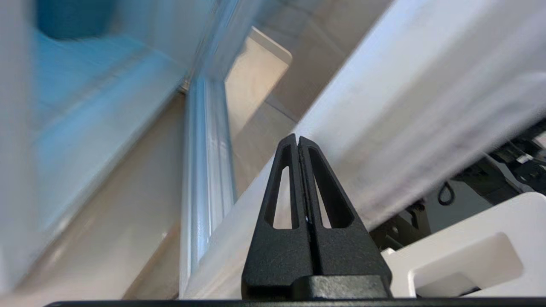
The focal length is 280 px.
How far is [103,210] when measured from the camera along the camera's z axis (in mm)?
291

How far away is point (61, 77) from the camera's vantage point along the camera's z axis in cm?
30.8

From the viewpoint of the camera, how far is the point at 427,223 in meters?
0.614

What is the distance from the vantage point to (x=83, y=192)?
0.242 metres

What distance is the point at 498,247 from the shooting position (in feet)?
1.069

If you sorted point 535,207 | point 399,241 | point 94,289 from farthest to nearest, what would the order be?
1. point 399,241
2. point 535,207
3. point 94,289

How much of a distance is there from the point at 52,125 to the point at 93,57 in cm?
13.1

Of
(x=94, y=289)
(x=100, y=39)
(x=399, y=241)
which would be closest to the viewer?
(x=94, y=289)

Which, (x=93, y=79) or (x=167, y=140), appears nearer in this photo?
(x=93, y=79)

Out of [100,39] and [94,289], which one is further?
[100,39]

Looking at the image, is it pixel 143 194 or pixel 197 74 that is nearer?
pixel 143 194

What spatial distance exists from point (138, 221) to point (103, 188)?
53 millimetres

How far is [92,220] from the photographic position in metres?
0.280

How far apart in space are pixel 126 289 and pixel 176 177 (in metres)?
0.146

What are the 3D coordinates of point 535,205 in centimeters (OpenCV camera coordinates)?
(28.7, 5.2, 29.9)

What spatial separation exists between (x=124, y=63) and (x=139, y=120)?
10.5 centimetres

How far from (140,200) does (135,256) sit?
0.218 ft

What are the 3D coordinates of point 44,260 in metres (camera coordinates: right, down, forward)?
(-0.199, 0.090, 0.240)

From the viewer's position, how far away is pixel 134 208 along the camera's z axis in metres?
0.310

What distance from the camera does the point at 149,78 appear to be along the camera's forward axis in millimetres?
384

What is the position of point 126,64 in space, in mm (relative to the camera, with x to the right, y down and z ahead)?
(-200, -127, 376)

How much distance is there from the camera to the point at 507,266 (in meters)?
0.324

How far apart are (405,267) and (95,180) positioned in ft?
1.367
